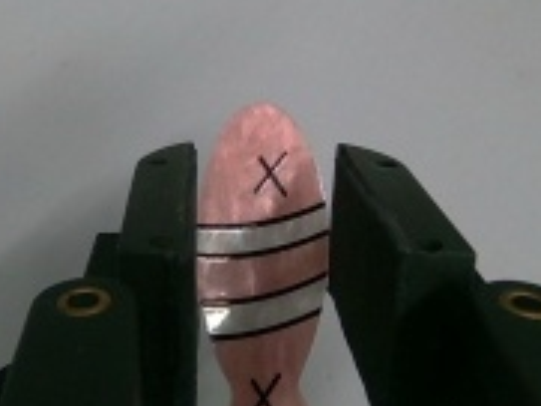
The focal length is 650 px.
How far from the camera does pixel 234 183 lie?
99 millimetres

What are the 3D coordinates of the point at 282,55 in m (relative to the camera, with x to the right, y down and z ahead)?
(0.003, -0.041, 0.176)

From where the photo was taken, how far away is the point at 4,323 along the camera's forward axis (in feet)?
0.440

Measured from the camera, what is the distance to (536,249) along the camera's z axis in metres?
0.170

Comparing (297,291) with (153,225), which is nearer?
(153,225)

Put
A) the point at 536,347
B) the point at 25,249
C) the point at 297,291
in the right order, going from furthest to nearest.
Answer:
the point at 25,249 → the point at 297,291 → the point at 536,347

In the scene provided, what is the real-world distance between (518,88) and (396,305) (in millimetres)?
132

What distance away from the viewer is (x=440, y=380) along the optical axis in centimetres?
8.1

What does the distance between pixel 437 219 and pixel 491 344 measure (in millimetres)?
20

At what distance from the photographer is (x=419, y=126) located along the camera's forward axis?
0.177 metres

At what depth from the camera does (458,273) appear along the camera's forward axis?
0.255ft

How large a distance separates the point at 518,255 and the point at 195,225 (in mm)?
106

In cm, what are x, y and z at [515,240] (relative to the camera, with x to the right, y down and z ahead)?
(6.1, 0.9, 16.9)

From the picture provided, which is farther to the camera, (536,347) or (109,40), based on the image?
(109,40)

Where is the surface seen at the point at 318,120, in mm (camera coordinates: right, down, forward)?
(12, -22, 171)

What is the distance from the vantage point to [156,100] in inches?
6.40

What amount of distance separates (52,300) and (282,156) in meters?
0.044

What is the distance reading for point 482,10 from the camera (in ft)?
0.653

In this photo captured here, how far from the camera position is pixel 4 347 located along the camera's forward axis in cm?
13.2

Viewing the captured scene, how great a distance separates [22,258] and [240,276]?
66 millimetres

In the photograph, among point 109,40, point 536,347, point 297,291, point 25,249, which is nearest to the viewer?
point 536,347

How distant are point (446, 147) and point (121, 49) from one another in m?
0.090

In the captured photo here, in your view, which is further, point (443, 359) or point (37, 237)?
point (37, 237)
